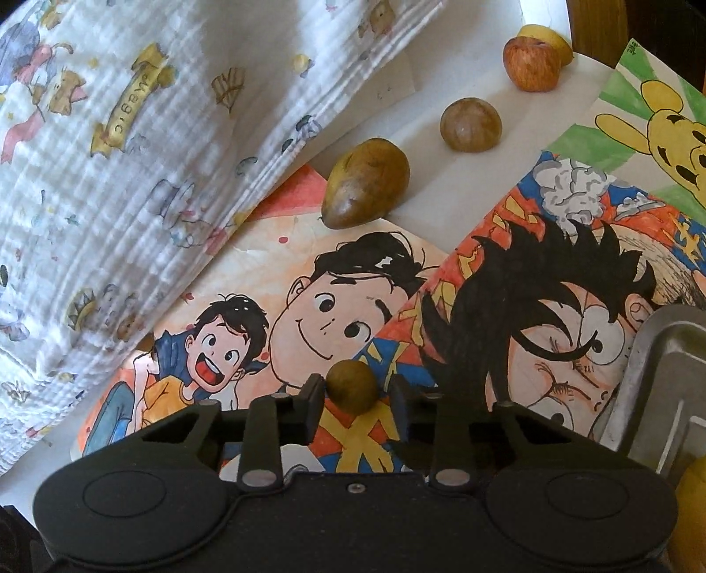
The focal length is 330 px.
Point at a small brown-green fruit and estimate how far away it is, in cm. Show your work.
Position in the image: (351, 387)
Edge pixels: (334, 404), (370, 368)
Span in the image = sqrt((370 - 334)^2 + (404 - 368)^2) = 51 px
Actual span ≈ 2.5 cm
Distance from the camera = focal length * actual span / span in the image = 330 * 2.5 / 51 = 16.2 cm
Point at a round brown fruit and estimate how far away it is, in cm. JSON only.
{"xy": [471, 124], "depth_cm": 21.3}
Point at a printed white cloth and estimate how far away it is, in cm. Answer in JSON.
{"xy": [132, 154], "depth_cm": 14.5}
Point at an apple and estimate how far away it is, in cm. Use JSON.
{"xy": [532, 63], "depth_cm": 21.7}
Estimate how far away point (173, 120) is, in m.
0.149
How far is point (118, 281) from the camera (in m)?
0.186
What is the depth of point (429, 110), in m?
0.275
